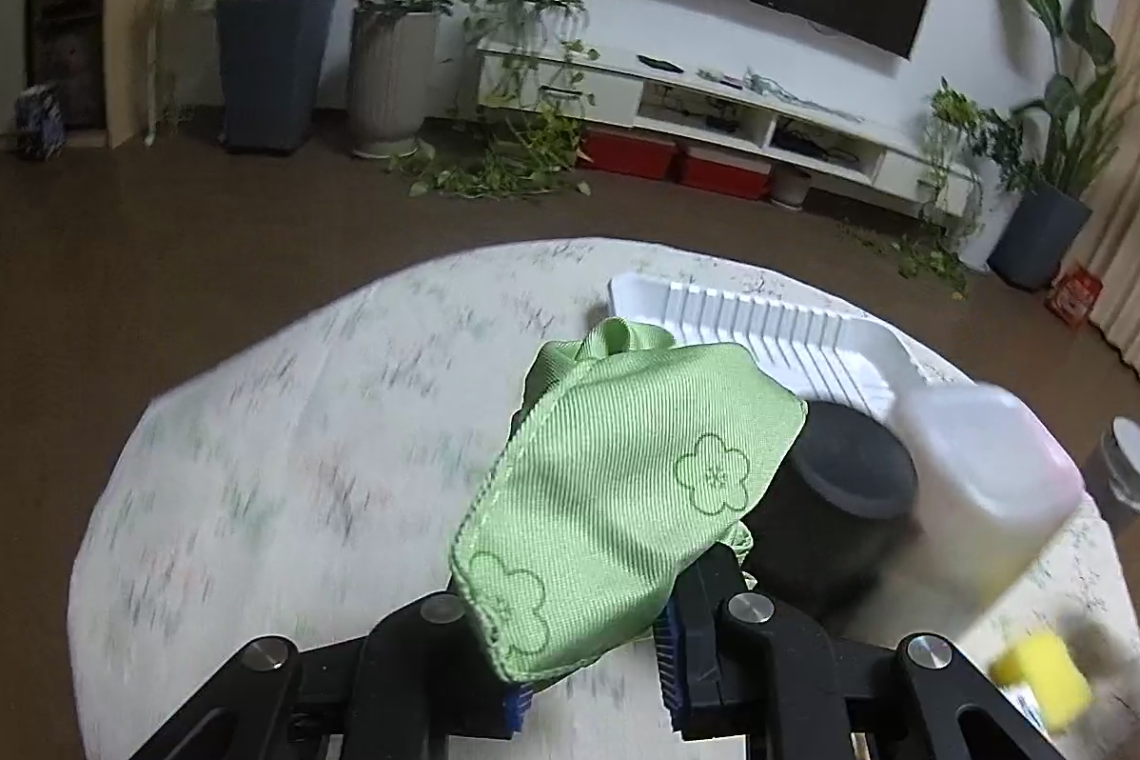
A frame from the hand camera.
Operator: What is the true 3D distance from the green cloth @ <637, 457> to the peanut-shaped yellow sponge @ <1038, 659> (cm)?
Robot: 32.3 centimetres
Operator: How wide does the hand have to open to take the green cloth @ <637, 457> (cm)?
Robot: 3.6 centimetres
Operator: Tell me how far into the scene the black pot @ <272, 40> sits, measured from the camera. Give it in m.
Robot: 1.411 metres
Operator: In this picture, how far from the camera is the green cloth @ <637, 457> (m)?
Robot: 0.094 metres
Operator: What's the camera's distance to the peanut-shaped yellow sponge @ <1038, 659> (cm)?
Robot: 22.6 centimetres
